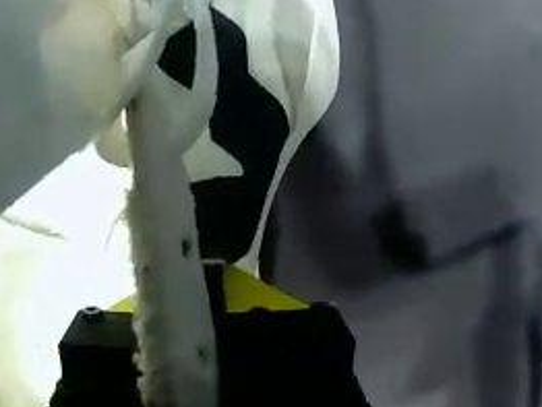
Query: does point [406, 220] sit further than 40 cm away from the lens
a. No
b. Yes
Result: a
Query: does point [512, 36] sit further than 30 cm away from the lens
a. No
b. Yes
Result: a
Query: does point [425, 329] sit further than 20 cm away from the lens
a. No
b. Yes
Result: b
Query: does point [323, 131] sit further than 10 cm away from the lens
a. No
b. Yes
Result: b
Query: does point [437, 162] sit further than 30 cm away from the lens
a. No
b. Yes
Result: a
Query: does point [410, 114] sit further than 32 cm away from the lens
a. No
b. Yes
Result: a
